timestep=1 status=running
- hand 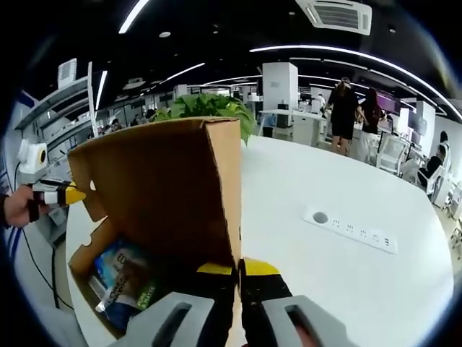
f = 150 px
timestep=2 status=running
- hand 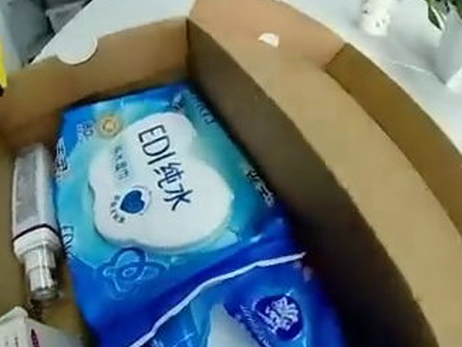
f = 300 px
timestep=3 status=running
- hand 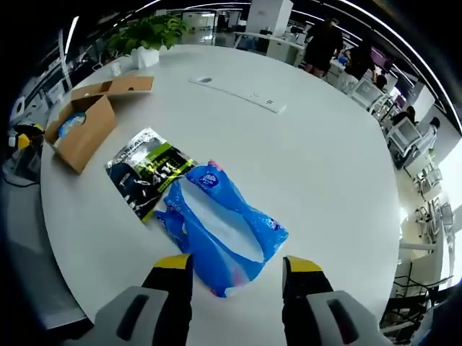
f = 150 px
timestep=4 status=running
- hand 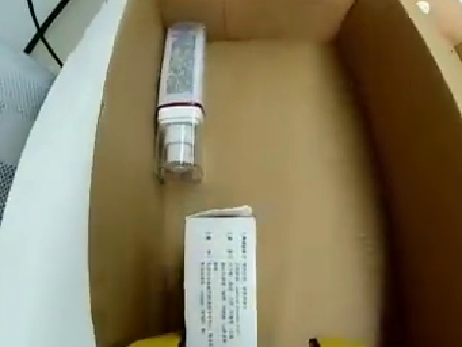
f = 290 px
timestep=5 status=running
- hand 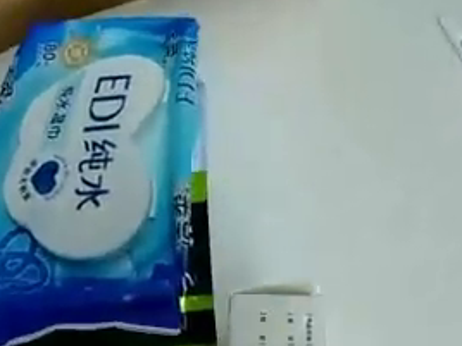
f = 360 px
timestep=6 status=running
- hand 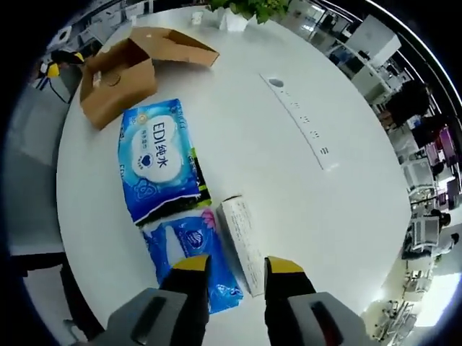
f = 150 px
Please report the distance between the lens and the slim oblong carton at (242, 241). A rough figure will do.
15 centimetres

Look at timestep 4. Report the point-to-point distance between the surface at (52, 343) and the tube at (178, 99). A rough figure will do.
18 centimetres

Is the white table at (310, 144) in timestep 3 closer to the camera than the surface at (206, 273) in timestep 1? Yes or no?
no

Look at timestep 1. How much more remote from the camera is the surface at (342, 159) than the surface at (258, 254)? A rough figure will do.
39 centimetres

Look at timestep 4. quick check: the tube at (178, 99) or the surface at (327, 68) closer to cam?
the tube at (178, 99)

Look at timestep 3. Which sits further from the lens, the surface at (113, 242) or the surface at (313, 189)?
the surface at (313, 189)

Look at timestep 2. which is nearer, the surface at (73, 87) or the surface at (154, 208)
the surface at (154, 208)

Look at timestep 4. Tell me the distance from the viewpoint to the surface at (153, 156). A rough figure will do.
16 centimetres

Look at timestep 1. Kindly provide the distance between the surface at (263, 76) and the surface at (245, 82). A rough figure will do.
91 centimetres

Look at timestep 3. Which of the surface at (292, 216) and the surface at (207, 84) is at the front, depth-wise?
the surface at (292, 216)

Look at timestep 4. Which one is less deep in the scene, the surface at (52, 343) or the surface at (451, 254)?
the surface at (451, 254)

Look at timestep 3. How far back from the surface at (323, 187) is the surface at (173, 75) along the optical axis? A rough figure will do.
16 centimetres

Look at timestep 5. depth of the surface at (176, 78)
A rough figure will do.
17 centimetres

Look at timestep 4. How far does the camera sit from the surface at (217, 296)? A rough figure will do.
9 centimetres

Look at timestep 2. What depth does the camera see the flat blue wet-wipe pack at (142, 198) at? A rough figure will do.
15 centimetres

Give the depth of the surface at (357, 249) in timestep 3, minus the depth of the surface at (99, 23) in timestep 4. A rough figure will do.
-6 centimetres

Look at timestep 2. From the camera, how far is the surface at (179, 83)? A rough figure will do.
22 centimetres

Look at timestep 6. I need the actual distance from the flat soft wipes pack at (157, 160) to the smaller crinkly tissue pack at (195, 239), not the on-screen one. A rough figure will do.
12 centimetres

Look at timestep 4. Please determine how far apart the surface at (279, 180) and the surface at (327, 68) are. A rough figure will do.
11 centimetres

